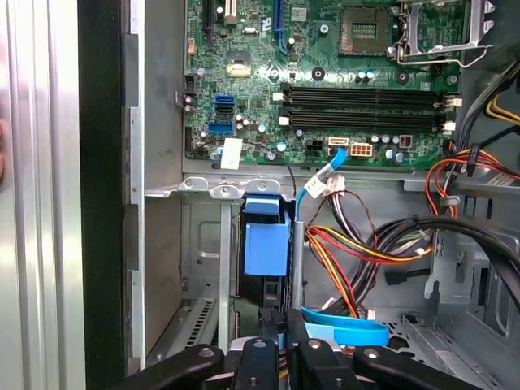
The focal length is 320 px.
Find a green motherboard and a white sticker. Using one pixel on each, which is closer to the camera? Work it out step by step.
Green motherboard: at (314, 46), depth ≈ 28.3 cm
White sticker: at (230, 162), depth ≈ 23.2 cm
Comparison: 23.2 < 28.3
Closer to the camera: white sticker
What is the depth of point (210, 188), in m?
0.158
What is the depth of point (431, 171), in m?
0.276
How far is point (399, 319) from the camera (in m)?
0.314
